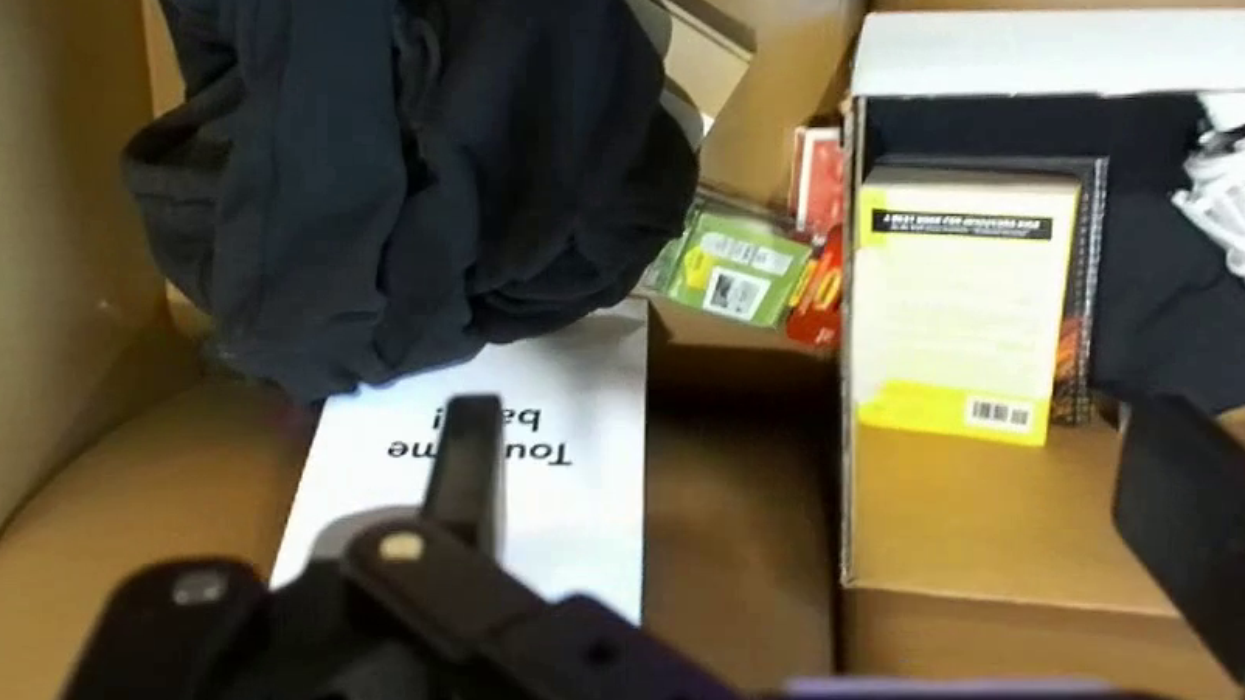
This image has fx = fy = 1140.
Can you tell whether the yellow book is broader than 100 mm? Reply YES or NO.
YES

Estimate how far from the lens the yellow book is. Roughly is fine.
about 764 mm

